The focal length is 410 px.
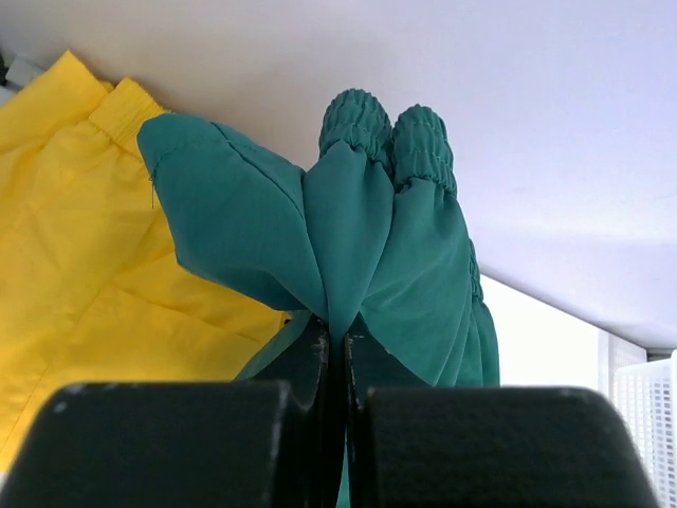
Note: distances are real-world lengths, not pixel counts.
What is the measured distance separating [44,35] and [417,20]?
0.29 metres

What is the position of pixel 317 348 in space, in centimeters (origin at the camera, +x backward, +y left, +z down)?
(-9.5, 0.7, 2.2)

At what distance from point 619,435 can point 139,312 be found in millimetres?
370

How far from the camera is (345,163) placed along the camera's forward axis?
6.03 inches

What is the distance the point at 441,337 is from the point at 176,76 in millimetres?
295

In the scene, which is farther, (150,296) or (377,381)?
(150,296)

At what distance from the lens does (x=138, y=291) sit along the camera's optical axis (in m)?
0.35

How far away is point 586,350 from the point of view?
72.1cm

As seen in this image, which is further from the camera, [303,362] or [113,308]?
[113,308]

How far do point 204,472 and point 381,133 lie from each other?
6.23 inches

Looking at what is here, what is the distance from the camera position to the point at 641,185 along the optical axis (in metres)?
0.34

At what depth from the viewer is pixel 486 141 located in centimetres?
32.2

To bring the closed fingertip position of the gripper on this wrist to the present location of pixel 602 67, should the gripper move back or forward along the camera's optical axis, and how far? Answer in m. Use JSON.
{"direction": "forward", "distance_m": 0.088}

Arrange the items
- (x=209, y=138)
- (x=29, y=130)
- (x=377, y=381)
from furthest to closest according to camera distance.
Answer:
(x=29, y=130) → (x=209, y=138) → (x=377, y=381)

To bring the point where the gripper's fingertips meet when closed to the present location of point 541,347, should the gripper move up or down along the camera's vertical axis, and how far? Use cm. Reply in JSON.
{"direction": "down", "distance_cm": 13.4}

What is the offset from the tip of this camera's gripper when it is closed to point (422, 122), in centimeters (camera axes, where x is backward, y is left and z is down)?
(-2.5, -3.3, -7.2)

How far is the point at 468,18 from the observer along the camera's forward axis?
0.734 feet

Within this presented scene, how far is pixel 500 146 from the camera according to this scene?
1.063 ft

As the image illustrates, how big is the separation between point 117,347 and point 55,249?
8.8 cm

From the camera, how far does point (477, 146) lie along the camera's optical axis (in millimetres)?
330

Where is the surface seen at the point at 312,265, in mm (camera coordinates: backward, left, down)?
(-125, 11, 4)

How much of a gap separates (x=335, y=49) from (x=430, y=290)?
0.585ft

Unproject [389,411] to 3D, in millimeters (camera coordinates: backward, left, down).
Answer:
(-32, -3, 13)

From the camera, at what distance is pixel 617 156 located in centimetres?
30.9

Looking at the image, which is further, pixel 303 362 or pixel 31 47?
pixel 31 47

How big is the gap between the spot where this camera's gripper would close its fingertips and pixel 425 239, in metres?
0.04

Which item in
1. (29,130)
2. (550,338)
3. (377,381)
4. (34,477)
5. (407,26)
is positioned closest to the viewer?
(34,477)
